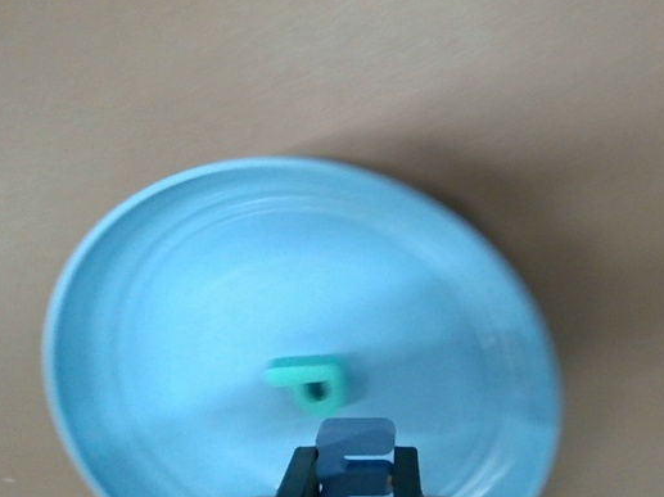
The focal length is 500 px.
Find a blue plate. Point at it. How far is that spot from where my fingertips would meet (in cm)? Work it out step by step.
Where the fingertips would meet: pixel (354, 476), depth ≈ 16.4 cm
Blue plate: pixel (236, 266), depth ≈ 19.0 cm
Forward = object depth - fingertip depth = 19.0 - 16.4 = 2.6 cm
Right of the fingertips ≈ -4.6 cm
Down from the fingertips ≈ -7.1 cm
Total distance = √(forward² + right² + down²) = √(2.6² + (-4.6)² + (-7.1)²) = 8.9 cm
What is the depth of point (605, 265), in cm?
18.5
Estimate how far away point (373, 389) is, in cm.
20.3
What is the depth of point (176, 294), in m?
0.196
